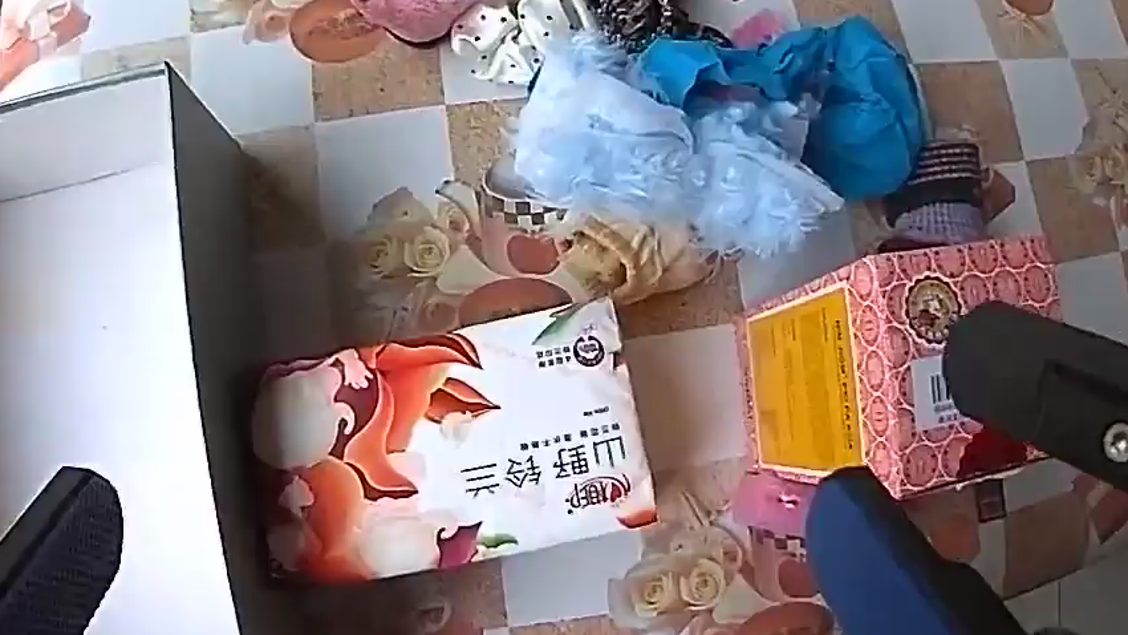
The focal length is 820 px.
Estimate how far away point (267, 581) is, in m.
0.295
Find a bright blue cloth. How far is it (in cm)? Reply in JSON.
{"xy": [868, 124], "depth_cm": 32.7}
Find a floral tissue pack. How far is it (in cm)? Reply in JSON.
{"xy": [478, 441], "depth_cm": 30.1}
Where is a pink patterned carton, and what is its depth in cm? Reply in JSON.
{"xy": [847, 358], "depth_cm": 25.0}
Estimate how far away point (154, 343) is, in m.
0.374
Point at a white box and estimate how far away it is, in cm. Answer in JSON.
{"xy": [28, 279], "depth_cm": 38.2}
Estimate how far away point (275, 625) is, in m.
0.291
